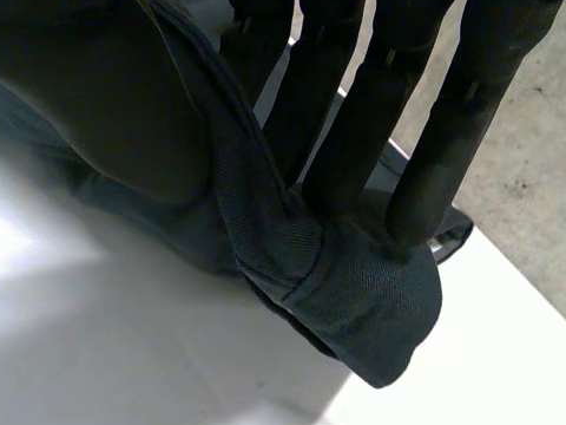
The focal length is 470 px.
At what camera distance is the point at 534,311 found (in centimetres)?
51.9

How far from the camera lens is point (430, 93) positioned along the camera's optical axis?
64.4 cm

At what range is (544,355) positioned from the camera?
426mm

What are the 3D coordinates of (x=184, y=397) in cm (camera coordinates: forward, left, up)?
(16.1, 3.5, -6.5)

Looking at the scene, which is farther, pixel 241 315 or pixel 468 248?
pixel 468 248

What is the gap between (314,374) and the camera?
0.208 metres

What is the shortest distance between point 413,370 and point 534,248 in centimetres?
41.8

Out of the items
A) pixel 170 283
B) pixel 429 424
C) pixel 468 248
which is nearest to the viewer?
pixel 170 283

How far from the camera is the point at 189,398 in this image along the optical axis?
161 millimetres

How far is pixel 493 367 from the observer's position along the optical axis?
0.334m

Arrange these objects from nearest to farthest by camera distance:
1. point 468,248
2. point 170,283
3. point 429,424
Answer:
1. point 170,283
2. point 429,424
3. point 468,248

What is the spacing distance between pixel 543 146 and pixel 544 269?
0.154 metres

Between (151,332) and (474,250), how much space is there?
1.482 feet

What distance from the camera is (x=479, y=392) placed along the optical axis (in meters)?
0.295

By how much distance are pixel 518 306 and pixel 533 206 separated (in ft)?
0.535

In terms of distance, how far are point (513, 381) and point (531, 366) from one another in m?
0.058

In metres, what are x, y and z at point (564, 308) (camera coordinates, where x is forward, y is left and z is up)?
(0.587, -0.354, -0.121)

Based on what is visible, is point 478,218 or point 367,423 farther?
point 478,218

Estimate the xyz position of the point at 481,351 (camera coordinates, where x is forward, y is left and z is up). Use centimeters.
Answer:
(34.2, -14.7, -10.3)

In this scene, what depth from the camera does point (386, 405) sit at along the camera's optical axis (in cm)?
22.6

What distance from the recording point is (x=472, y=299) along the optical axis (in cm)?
40.8

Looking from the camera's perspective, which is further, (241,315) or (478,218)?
(478,218)

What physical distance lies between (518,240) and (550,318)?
0.359 ft
